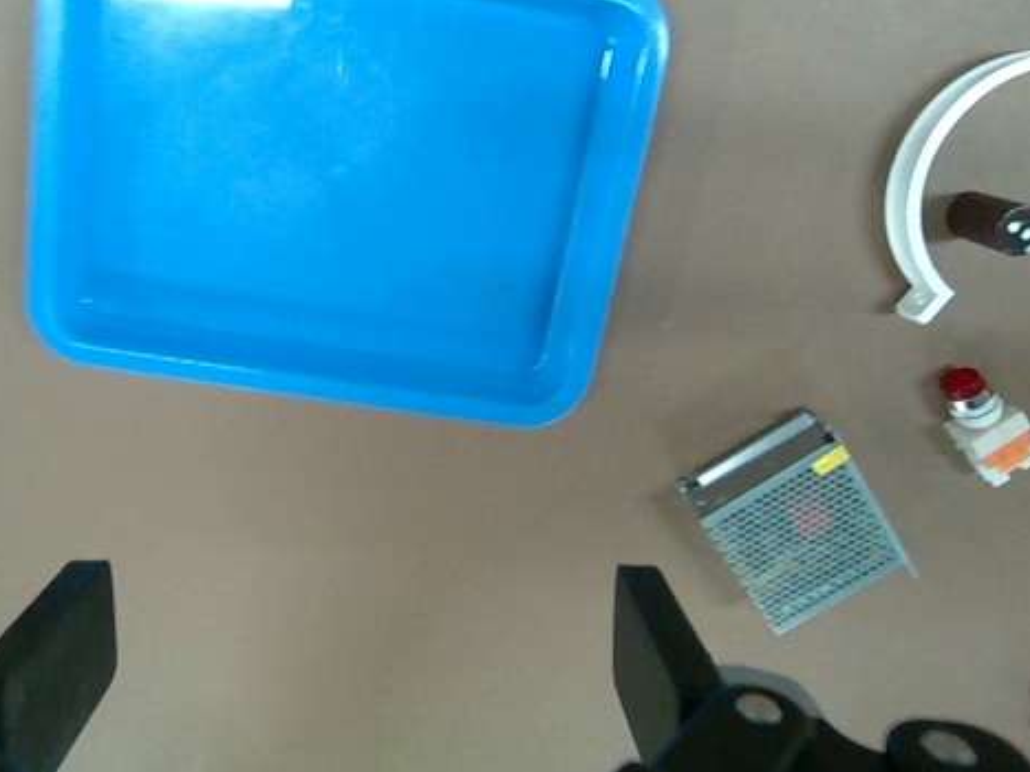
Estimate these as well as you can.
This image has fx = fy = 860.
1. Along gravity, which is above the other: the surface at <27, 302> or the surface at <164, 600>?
The surface at <27, 302> is higher.
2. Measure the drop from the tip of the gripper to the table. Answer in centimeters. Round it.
The drop is 36 cm.
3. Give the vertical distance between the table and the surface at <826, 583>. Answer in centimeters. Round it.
It's 3 cm up.
